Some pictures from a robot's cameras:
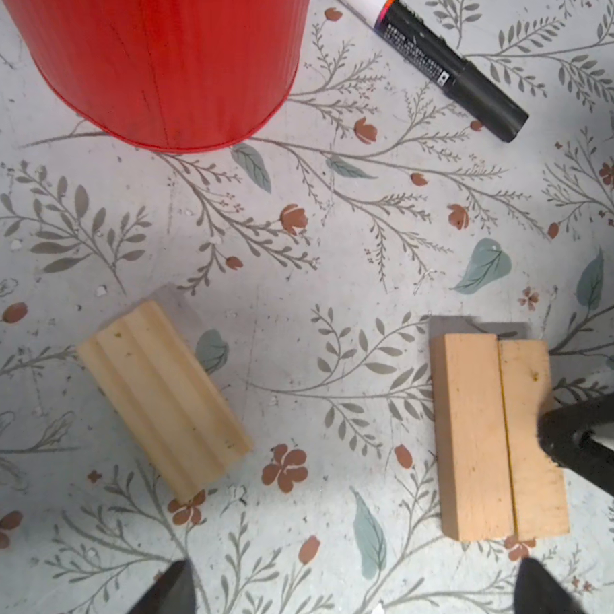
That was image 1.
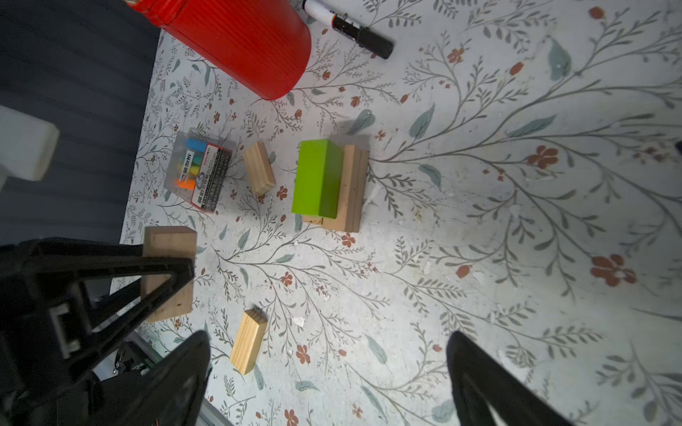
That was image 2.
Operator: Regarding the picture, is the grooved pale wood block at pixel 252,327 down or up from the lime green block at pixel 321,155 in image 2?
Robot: Down.
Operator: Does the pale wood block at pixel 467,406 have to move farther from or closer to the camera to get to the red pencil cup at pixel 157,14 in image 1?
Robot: Closer.
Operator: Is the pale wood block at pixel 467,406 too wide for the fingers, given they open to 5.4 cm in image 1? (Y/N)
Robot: N.
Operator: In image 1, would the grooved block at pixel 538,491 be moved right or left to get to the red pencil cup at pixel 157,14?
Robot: Left.
